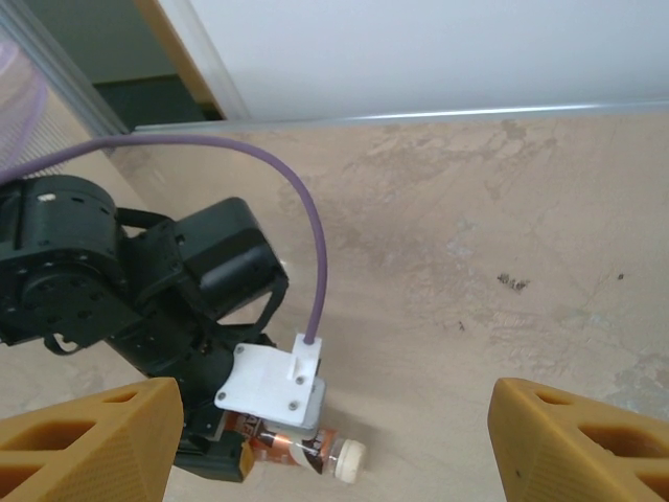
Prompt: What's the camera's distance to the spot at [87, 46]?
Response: 278.6 centimetres

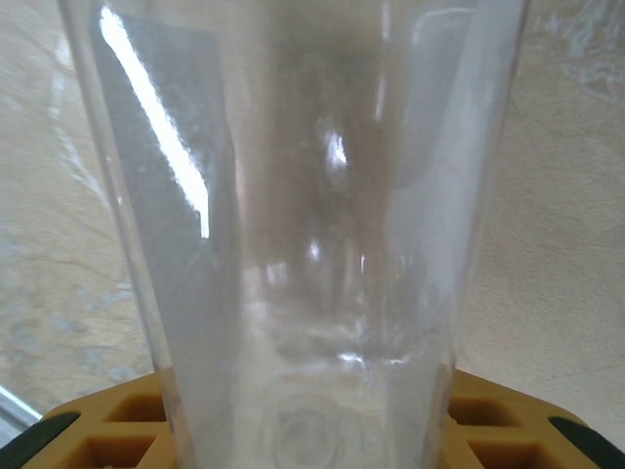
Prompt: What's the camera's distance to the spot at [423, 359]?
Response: 13.1 centimetres

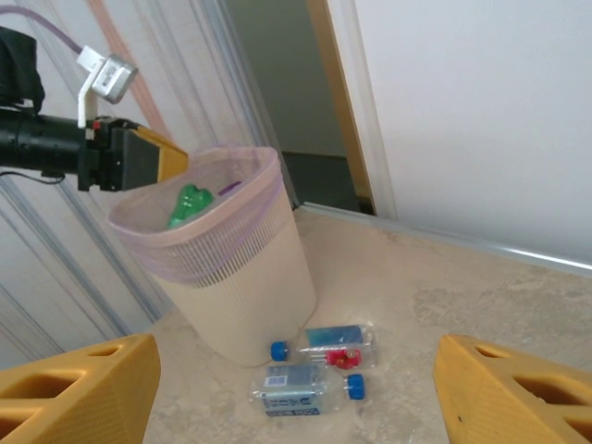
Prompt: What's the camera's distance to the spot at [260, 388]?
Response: 51.1 centimetres

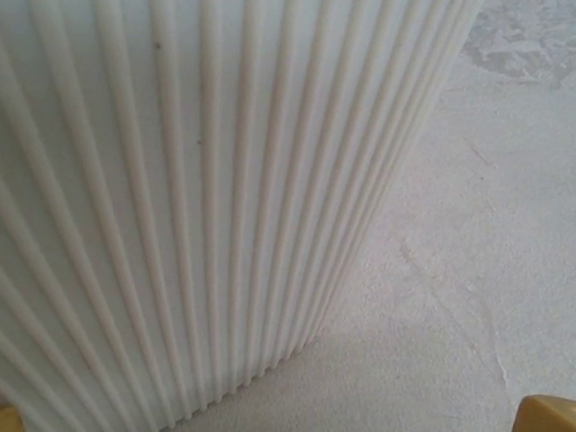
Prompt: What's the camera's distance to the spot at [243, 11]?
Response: 6.2 centimetres

